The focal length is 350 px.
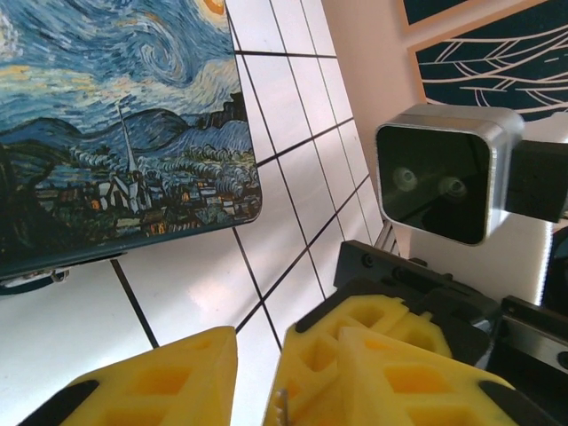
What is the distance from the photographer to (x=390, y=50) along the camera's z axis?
579 mm

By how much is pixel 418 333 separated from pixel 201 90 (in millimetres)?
125

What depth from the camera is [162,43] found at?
134 mm

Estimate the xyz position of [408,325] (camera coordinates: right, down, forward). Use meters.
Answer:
(0.041, 0.036, 0.114)

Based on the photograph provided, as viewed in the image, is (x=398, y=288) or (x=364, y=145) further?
(x=364, y=145)

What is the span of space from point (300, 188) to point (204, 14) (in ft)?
0.767

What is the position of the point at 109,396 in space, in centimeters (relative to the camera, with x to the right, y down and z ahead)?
(-3.0, 3.1, 6.0)

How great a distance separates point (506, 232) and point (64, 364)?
189mm

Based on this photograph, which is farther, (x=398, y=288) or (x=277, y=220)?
(x=277, y=220)

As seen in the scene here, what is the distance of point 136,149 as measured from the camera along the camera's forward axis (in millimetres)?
116

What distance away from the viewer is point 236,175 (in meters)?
0.161

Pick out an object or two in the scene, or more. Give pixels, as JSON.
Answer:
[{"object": "padlock", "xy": [34, 279]}]

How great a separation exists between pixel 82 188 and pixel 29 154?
0.049ft

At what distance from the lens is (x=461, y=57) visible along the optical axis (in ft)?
1.779

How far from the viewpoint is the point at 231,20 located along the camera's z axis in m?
0.316

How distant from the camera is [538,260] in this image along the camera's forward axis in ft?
0.400

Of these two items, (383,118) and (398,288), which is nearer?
(398,288)

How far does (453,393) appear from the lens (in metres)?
0.061
